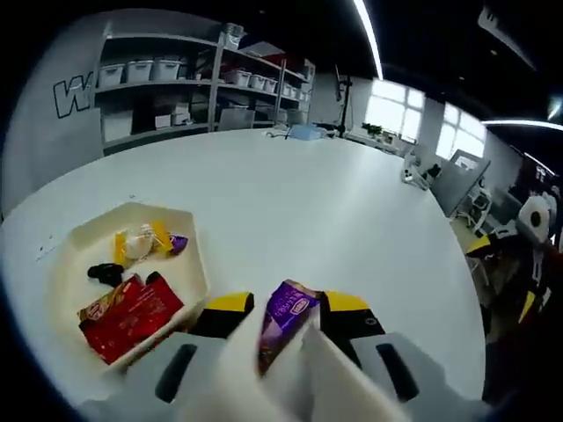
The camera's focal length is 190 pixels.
- At what distance from the camera does the point at x=356, y=171 appear?
a) 304 millimeters
b) 571 millimeters
c) 1074 millimeters
- b) 571 millimeters
- distance camera the point at x=134, y=263
a) 226 millimeters
b) 87 millimeters
c) 140 millimeters
- c) 140 millimeters
- how far away is the point at x=321, y=166 from the camera in this shot
a) 553 millimeters
b) 242 millimeters
c) 837 millimeters
d) 366 millimeters
- a) 553 millimeters
- How do the point at x=196, y=180 and the point at x=349, y=146 compare, which is closer to the camera?
a) the point at x=196, y=180
b) the point at x=349, y=146
- a) the point at x=196, y=180
- depth of the point at x=359, y=210
a) 215 millimeters
b) 324 millimeters
c) 488 millimeters
d) 734 millimeters
- b) 324 millimeters
- Distance of the point at x=442, y=209 from the lens?
a) 2035 millimeters
b) 1115 millimeters
c) 335 millimeters
d) 611 millimeters
- d) 611 millimeters
